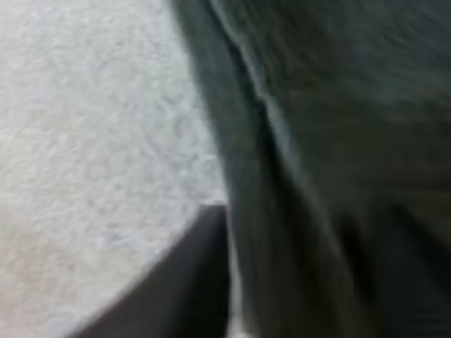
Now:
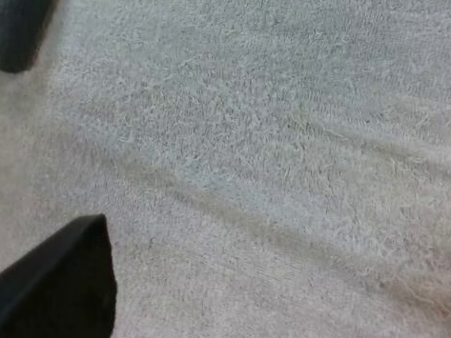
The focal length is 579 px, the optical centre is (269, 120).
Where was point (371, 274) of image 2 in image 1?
out of view
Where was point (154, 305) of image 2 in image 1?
out of view
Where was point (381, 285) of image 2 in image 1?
out of view
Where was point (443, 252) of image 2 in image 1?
out of view
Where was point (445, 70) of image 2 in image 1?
out of view
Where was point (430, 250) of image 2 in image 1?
out of view
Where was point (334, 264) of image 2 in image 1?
out of view
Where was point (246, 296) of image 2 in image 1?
out of view
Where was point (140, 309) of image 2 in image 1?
out of view
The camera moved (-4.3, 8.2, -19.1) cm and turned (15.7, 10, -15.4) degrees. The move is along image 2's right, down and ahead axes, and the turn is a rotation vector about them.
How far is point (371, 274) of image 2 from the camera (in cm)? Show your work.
In image 1: out of view, so can't triangulate
Depth ≈ 32.7 cm
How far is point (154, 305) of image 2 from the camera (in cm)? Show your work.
In image 1: out of view, so can't triangulate
Depth ≈ 37.7 cm
